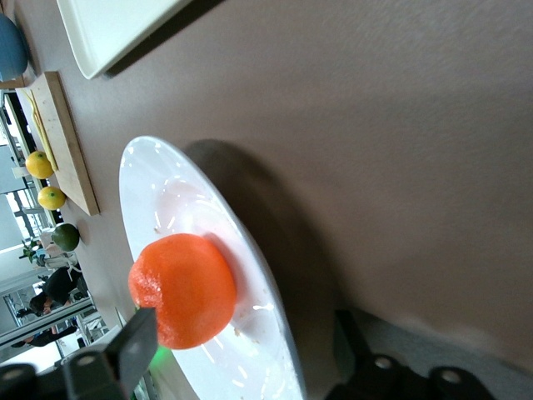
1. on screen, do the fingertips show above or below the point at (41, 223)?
Below
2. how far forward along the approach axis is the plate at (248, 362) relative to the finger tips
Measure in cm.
4.7 centimeters
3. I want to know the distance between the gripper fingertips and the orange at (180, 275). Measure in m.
0.048 meters
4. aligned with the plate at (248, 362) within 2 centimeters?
Nope
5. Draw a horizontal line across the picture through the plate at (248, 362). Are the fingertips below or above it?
Above
